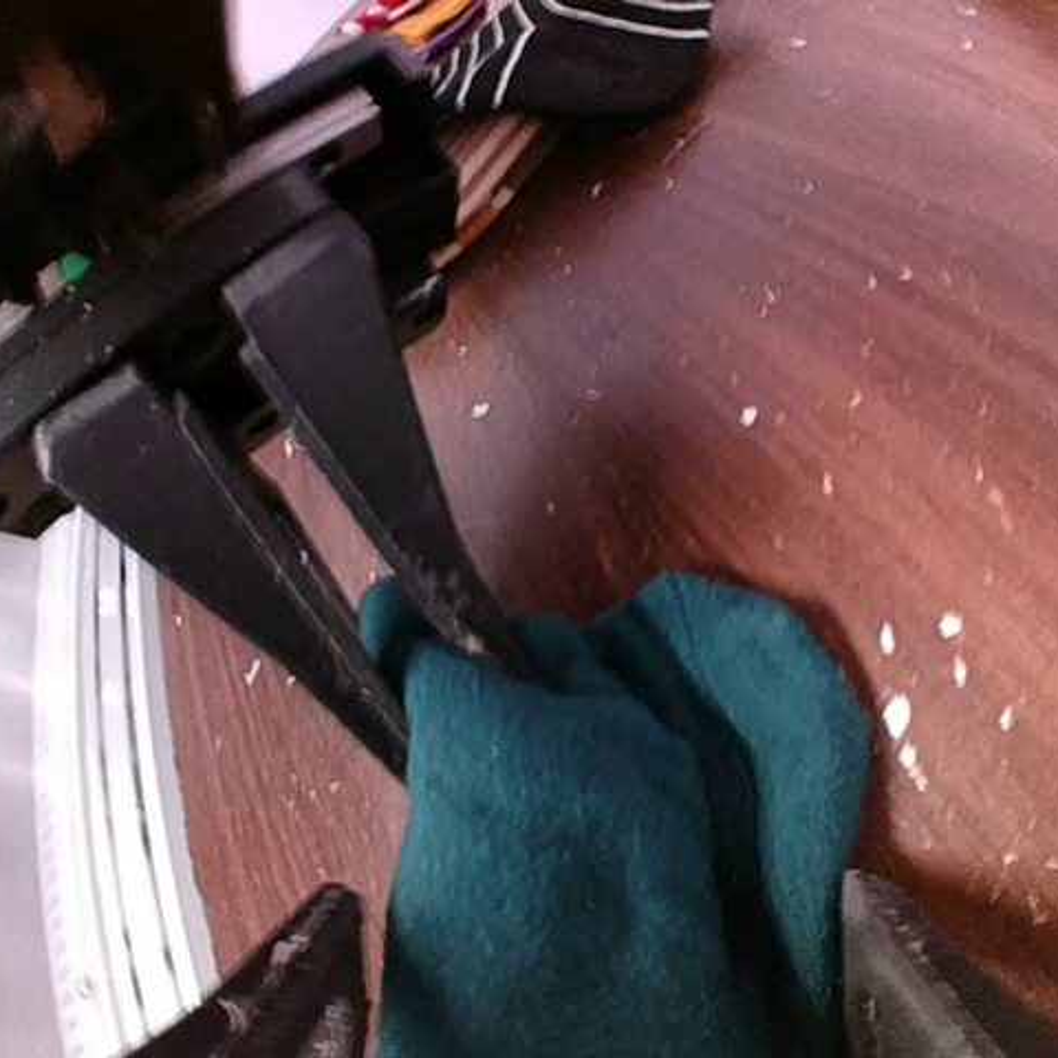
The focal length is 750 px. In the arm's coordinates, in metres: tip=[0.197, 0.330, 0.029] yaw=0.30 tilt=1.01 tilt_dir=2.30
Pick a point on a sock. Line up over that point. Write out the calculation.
Sock: pixel (549, 56)
Going straight down, the gripper lands at: (599, 926)
Offset right in the image ~ -0.006 m
Offset up in the image ~ 0.210 m
Image right, in the arm's axes = (cos(yaw), sin(yaw)) = (cos(0.30), sin(0.30)) = (0.955, 0.296)
Image up, in the arm's axes = (-sin(yaw), cos(yaw)) = (-0.296, 0.955)
Move = offset right * image right + offset up * image up = -0.006 * (0.955, 0.296) + 0.210 * (-0.296, 0.955) = (-0.068, 0.199) m
Target = tip + move = (0.197, 0.330) + (-0.068, 0.199) = (0.129, 0.529) m
Distance to move = sqrt((-0.068)**2 + 0.199**2) = 0.210 m
Lined up already (within 0.02 m)? 0.210 >= 0.02, so no
